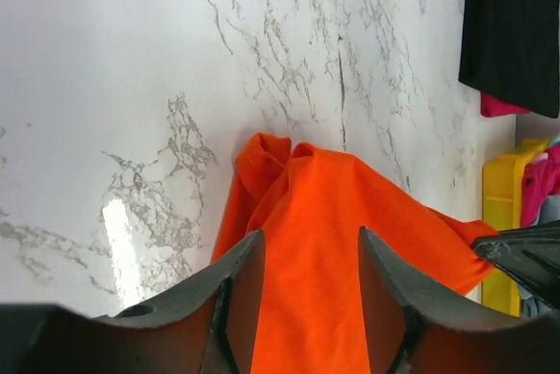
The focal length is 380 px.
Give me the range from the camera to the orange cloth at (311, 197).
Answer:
Its depth is about 250 mm.
